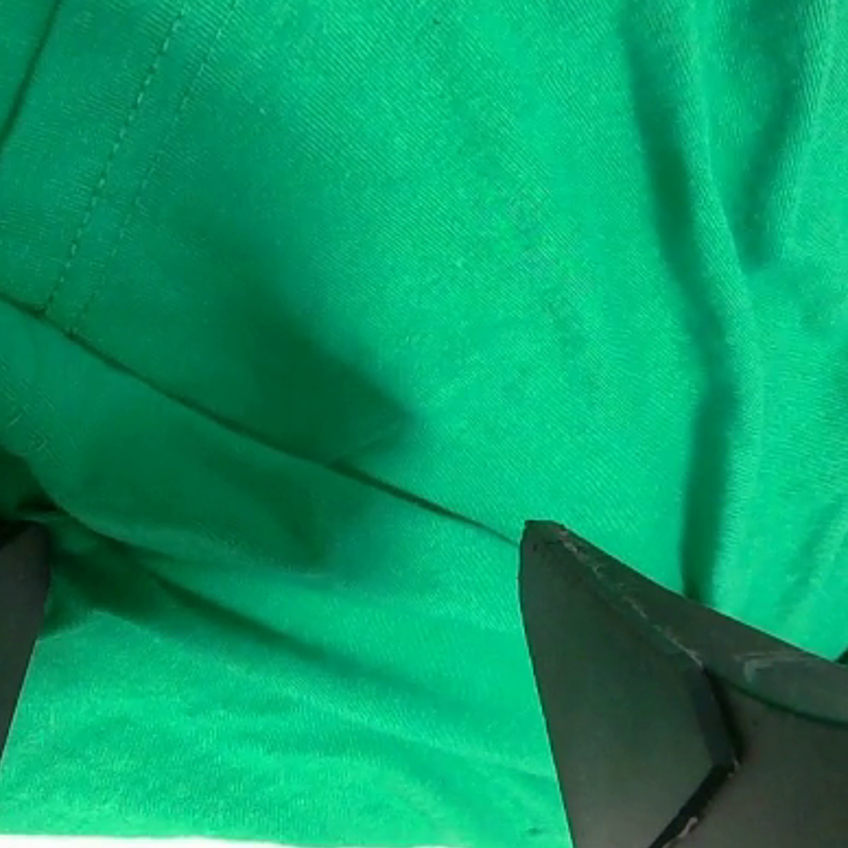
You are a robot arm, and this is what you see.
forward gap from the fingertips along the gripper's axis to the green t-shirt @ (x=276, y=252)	22 millimeters.
